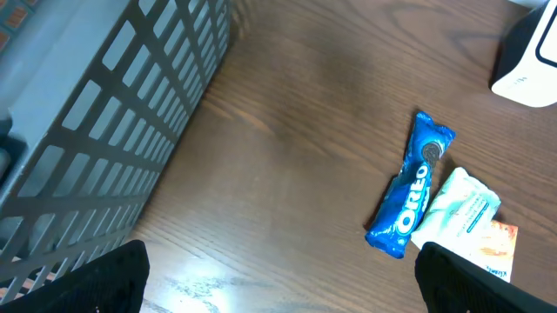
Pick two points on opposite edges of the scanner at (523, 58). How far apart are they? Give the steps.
Real span ≈ 12.3 cm
Edges: (523, 17), (523, 103)
Apparent span = 103 − 17 = 86 px
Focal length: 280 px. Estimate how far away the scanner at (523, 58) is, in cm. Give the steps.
Depth = focal length × real span / apparent span = 280 × 12.3 / 86 = 40.0 cm
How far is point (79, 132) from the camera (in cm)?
15.5
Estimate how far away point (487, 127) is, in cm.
41.5
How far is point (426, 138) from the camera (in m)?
0.36
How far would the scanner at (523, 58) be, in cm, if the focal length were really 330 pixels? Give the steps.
Depth = focal length × real span / apparent span = 330 × 12.3 / 86 = 47.2 cm
